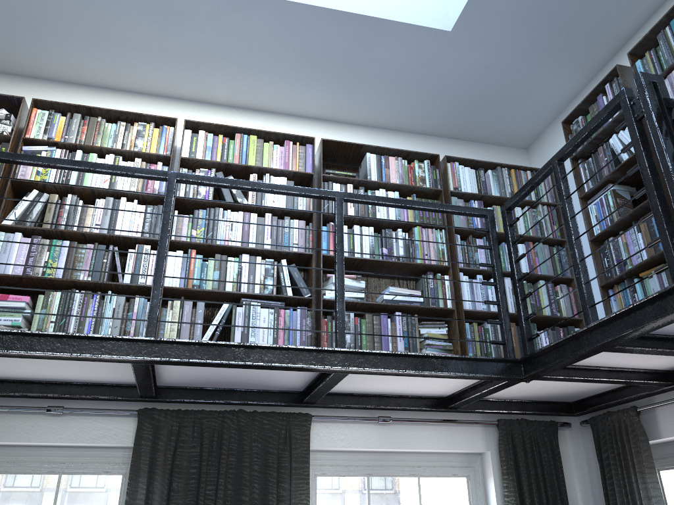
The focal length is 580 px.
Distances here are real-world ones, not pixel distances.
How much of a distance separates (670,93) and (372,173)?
1.78 meters

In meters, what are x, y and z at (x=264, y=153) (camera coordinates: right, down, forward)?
(-0.47, -0.49, 3.80)

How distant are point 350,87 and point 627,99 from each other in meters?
2.11

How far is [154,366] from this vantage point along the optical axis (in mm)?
2774

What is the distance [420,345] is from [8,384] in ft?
7.39

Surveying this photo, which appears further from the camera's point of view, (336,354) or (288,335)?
(288,335)

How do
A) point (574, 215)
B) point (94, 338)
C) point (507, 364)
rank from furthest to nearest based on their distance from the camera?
point (507, 364) → point (574, 215) → point (94, 338)

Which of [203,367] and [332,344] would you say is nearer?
[203,367]

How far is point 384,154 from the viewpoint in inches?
162

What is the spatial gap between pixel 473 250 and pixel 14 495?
2971 mm

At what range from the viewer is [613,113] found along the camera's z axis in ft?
7.86

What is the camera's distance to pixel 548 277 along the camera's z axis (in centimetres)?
390

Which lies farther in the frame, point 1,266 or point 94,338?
point 1,266

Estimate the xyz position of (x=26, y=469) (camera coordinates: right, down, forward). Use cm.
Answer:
(-161, 125, 303)

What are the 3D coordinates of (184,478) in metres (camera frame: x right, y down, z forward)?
(-0.78, 1.28, 3.00)

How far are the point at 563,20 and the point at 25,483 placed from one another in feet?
13.1

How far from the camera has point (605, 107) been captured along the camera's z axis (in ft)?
7.90

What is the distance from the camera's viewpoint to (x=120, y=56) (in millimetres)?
3761

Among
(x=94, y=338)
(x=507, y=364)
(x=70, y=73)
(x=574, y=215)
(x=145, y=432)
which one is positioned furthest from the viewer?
(x=70, y=73)

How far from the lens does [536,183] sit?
2886 millimetres

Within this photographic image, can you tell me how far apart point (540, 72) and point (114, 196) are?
2874mm

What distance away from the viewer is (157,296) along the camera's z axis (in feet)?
8.32

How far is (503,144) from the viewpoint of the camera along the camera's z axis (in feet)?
15.4
